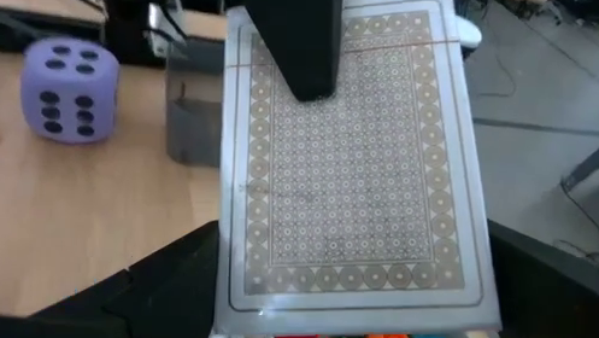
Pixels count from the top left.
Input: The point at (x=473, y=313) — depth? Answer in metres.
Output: 0.085
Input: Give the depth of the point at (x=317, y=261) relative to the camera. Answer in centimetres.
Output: 9.3
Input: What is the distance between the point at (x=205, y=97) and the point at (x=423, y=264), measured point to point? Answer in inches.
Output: 19.1
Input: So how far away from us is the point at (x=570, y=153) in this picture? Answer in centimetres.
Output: 266.4
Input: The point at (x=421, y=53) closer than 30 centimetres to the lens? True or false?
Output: True
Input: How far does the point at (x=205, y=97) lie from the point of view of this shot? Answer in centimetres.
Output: 53.4
